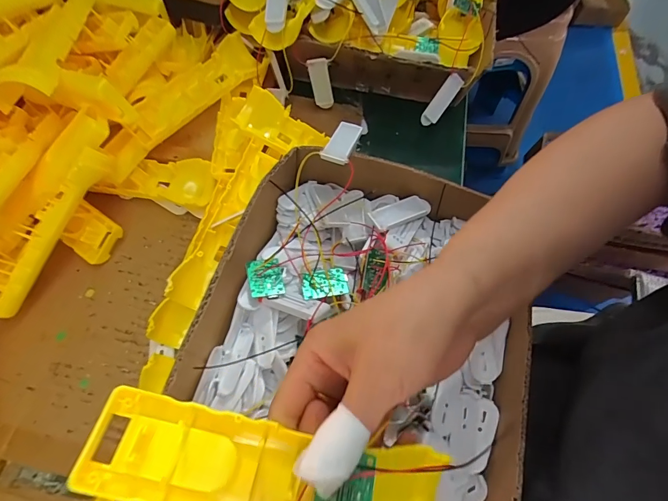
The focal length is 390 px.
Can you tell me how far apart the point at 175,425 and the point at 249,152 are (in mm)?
242

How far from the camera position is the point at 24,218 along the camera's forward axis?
1.145 feet

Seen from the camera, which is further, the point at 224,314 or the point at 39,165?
the point at 39,165

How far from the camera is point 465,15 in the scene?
453mm

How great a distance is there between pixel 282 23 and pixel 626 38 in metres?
2.114

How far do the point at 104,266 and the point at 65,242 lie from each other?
4.3 centimetres

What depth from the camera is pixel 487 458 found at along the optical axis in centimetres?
27.2

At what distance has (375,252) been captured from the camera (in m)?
0.303

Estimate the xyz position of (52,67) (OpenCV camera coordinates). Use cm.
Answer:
(-24.5, -15.9, 33.4)

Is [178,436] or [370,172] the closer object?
[178,436]

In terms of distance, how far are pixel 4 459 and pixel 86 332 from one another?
0.348 feet

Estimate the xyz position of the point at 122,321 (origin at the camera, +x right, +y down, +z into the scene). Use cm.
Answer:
(-19.2, 6.4, 34.9)

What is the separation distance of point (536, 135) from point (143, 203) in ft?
8.210

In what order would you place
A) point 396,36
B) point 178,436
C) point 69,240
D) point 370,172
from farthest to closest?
1. point 396,36
2. point 69,240
3. point 370,172
4. point 178,436

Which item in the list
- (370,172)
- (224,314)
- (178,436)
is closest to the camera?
(178,436)

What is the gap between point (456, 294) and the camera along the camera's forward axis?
0.191 metres

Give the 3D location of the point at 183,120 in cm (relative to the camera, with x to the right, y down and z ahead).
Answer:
(-15.2, -13.2, 39.0)

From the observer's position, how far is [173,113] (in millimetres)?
389

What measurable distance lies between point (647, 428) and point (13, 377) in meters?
0.457

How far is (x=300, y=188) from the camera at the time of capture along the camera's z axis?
354mm

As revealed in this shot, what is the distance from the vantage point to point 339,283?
302 mm

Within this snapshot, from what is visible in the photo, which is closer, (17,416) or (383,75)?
(17,416)

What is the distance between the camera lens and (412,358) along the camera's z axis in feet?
0.588
